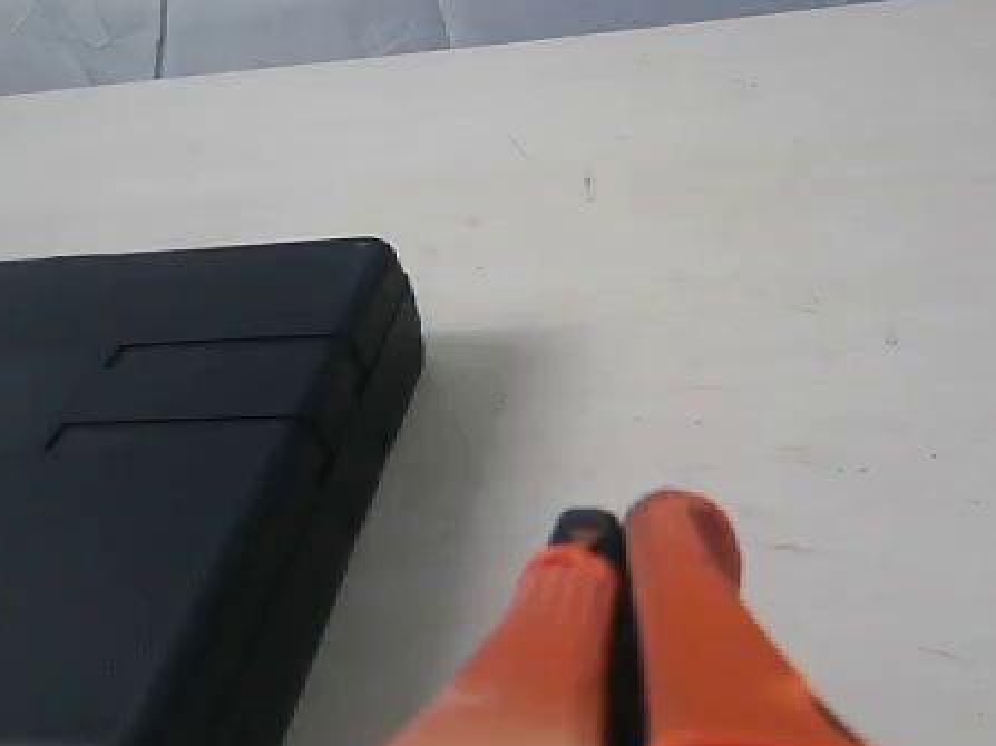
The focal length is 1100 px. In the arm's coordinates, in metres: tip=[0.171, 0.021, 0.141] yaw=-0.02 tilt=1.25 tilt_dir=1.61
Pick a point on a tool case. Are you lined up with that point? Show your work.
Tool case: at (121, 497)
Where the gripper would land, going straight down: below the image
Offset right in the image ≈ -0.153 m
Offset up in the image ≈ 0.122 m
Image right, in the arm's axes = (cos(yaw), sin(yaw)) = (cos(-0.02), sin(-0.02)) = (1.000, -0.020)
Image up, in the arm's axes = (-sin(yaw), cos(yaw)) = (0.020, 1.000)
Move = offset right × image right + offset up × image up = -0.153 × (1.000, -0.020) + 0.122 × (0.020, 1.000) = (-0.151, 0.125) m
New position = tip + move = (0.171, 0.021) + (-0.151, 0.125) = (0.020, 0.146) m
Length of the move = √((-0.151)² + 0.125²) = 0.196 m
Lined up (within 0.02 m)? 0.196 ≥ 0.02, so no
